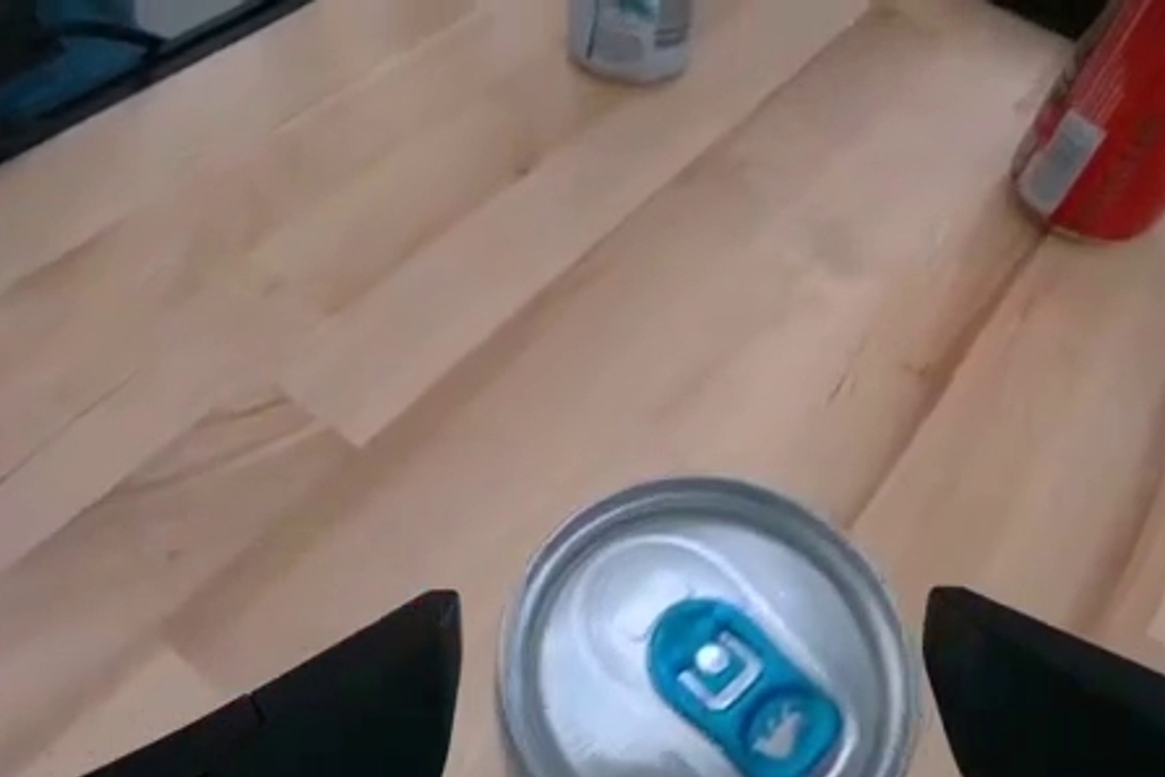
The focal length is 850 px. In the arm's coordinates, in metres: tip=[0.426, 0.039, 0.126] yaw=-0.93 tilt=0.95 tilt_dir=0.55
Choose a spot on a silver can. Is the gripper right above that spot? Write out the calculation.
Silver can: at (710, 668)
Where the gripper would land: (705, 617)
Error right in the picture ≈ 0.000 m
Error up in the picture ≈ -0.008 m
Picture right, in the arm's axes = (cos(yaw), sin(yaw)) = (cos(-0.93), sin(-0.93)) = (0.598, -0.802)
Picture up, in the arm's axes = (-sin(yaw), cos(yaw)) = (0.802, 0.598)
Move = error right × picture right + error up × picture up = 0.000 × (0.598, -0.802) + (-0.008) × (0.802, 0.598) = (-0.006, -0.005) m
Goal = tip + move = (0.426, 0.039) + (-0.006, -0.005) = (0.420, 0.034) m
Distance to move = √((-0.006)² + (-0.005)²) = 0.008 m
Lined up (within 0.02 m)? 0.008 < 0.02, so yes
